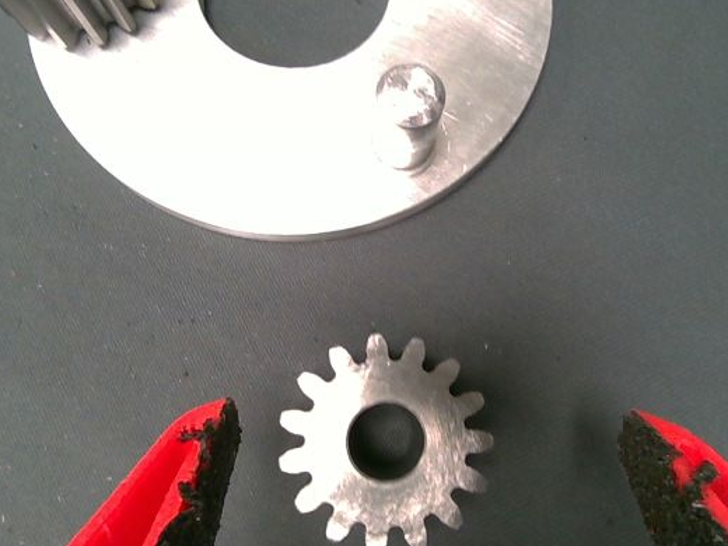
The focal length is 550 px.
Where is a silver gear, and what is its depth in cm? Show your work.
Pixel: (363, 500)
Opposite edges: (387, 345), (387, 543)
Span in the image = 543 - 345 = 198 px
Real span: about 3.7 cm
Distance = focal length * real span / span in the image = 550 * 3.7 / 198 = 10.3 cm
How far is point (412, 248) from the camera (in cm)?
13.6
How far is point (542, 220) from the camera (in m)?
0.14
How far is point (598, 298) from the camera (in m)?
0.14
